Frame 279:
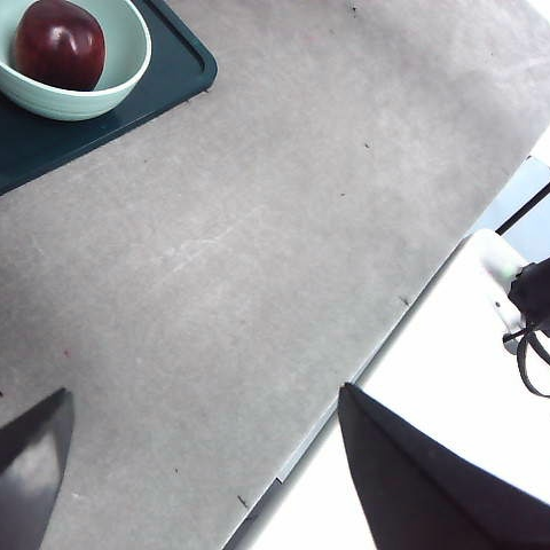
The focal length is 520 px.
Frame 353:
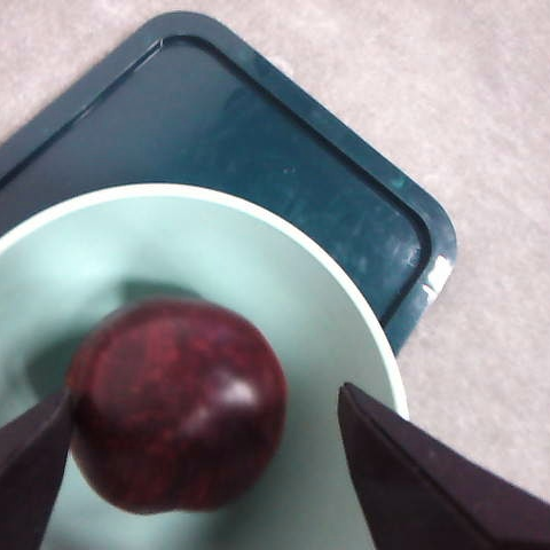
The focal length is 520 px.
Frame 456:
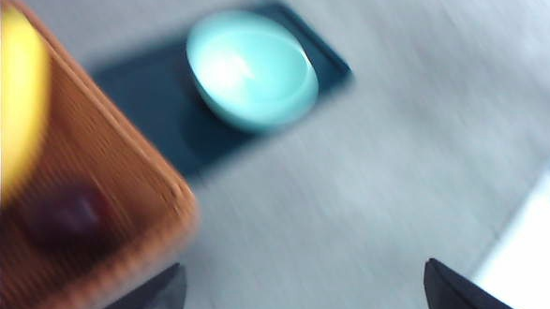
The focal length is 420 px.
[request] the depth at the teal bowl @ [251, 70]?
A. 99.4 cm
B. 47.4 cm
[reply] B
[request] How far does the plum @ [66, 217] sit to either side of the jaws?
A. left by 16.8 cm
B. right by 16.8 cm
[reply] A
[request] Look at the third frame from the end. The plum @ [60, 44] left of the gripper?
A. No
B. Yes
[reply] B
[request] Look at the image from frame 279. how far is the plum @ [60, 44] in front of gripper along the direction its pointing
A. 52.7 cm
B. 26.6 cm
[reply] B
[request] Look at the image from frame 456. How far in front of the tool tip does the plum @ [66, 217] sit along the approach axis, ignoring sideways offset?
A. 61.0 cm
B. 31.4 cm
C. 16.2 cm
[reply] C
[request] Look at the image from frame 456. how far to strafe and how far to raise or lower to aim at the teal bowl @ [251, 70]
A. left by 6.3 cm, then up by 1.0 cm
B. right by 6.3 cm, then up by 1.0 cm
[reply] A
